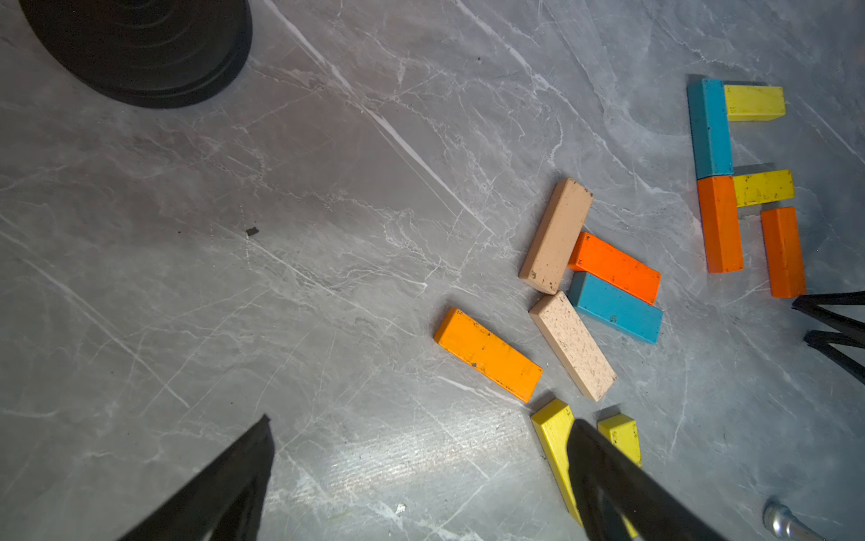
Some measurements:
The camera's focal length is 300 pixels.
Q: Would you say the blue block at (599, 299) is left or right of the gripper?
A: right
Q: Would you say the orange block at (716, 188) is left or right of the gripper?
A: right
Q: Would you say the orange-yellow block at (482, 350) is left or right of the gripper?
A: right
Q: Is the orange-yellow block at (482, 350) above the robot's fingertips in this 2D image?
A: yes
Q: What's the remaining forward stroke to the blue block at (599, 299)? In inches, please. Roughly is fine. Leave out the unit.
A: 6
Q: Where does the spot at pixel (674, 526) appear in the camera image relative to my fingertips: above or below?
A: below
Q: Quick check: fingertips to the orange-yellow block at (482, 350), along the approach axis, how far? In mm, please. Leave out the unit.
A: 110
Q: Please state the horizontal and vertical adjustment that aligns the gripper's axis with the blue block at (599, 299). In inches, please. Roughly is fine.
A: right 6, down 2
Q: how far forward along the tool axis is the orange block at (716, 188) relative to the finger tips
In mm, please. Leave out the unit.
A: 233
